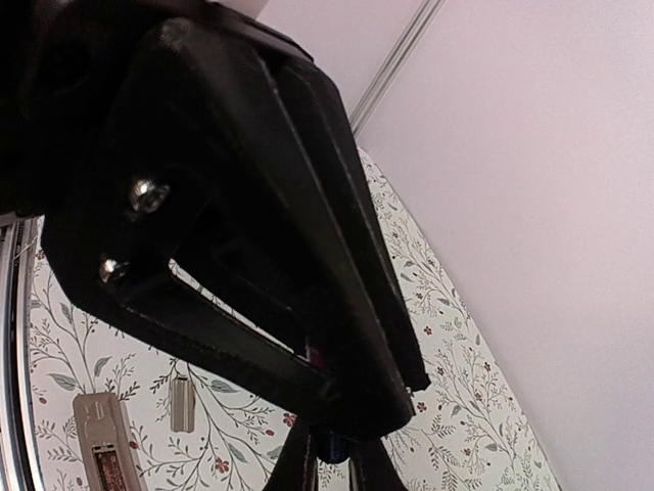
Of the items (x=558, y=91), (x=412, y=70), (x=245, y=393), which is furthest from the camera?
(x=412, y=70)

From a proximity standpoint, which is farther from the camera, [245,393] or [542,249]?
[542,249]

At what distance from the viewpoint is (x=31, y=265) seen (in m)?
0.313

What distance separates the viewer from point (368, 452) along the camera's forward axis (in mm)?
69

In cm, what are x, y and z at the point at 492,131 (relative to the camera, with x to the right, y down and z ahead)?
(31.4, -21.4, 59.6)

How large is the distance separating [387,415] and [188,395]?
329 millimetres

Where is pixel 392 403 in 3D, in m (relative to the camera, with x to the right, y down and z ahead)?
(0.013, 0.032, 0.064)

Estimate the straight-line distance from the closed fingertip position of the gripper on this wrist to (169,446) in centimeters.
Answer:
28.7

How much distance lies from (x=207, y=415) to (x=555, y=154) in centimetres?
64.0

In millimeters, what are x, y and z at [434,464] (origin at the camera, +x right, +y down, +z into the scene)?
(144, 300, 392)

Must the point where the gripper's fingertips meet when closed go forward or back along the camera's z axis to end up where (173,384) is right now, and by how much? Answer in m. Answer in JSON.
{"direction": "forward", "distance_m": 0.231}

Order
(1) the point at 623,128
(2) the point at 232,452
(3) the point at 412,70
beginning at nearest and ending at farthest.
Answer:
1. (2) the point at 232,452
2. (1) the point at 623,128
3. (3) the point at 412,70

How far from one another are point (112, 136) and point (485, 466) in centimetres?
58.3

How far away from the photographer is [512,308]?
0.579 meters

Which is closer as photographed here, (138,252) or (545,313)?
(138,252)

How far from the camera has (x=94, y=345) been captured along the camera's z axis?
1.003 feet

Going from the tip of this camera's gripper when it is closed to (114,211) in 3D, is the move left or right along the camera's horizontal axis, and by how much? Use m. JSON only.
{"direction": "left", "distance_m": 0.039}

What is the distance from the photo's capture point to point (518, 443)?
0.474 meters

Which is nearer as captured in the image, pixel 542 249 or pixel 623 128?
pixel 623 128

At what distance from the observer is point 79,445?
0.234 meters

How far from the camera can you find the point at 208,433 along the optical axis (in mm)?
310

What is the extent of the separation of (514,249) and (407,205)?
277 millimetres

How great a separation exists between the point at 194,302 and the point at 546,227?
61.0cm

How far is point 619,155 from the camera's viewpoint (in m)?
0.407

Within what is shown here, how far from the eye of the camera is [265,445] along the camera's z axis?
0.327 metres

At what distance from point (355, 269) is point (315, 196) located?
0.014m

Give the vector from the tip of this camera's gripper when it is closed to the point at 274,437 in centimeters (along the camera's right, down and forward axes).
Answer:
(-6.0, 15.9, 24.5)
